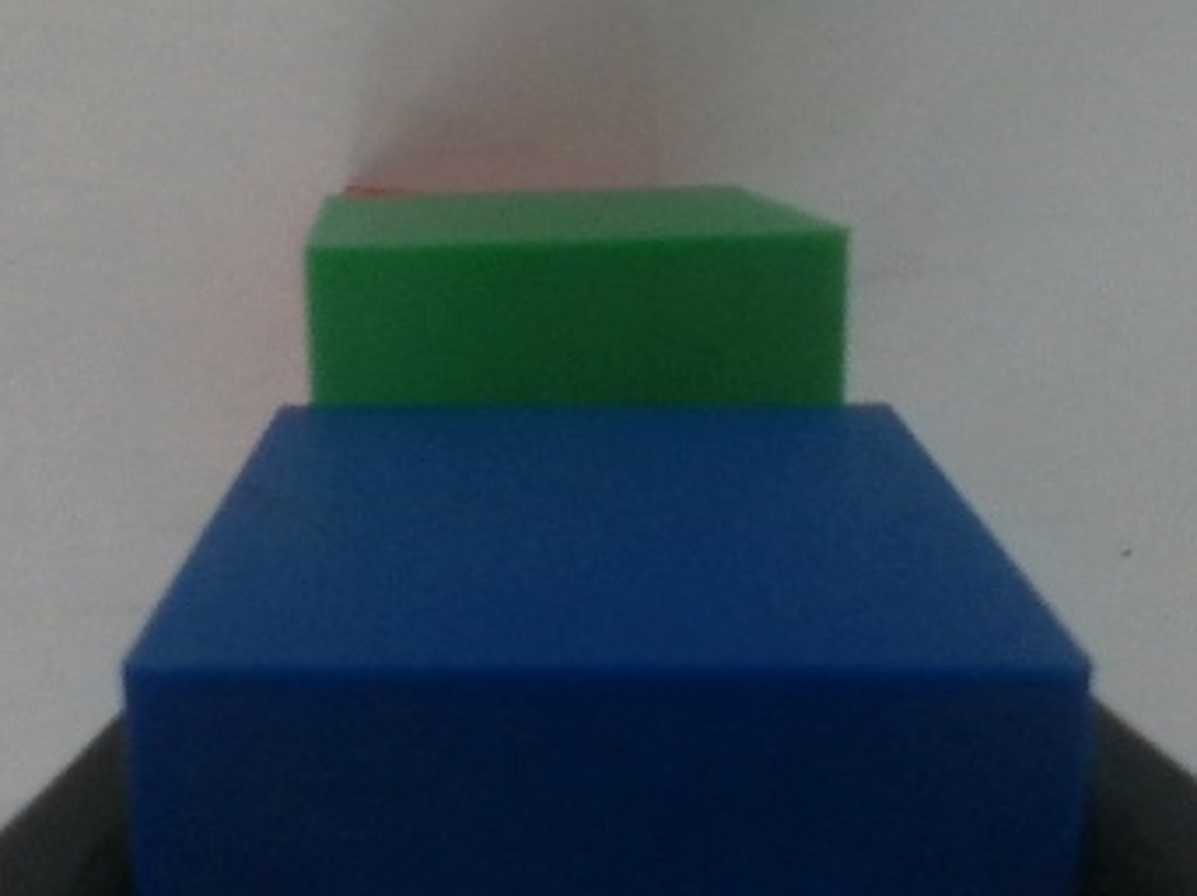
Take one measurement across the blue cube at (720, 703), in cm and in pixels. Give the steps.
True span ≈ 6.0 cm
Edges: (127, 703), (1090, 703)
Apparent span = 1090 − 127 = 963 px
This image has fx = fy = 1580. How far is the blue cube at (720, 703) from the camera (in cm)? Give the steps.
Depth = focal length × true span / apparent span = 1580 × 6.0 / 963 = 9.8 cm
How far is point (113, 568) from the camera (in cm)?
24.7
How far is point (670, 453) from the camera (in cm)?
16.0
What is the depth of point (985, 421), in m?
0.256
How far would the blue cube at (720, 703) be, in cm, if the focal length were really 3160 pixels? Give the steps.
Depth = focal length × true span / apparent span = 3160 × 6.0 / 963 = 19.7 cm
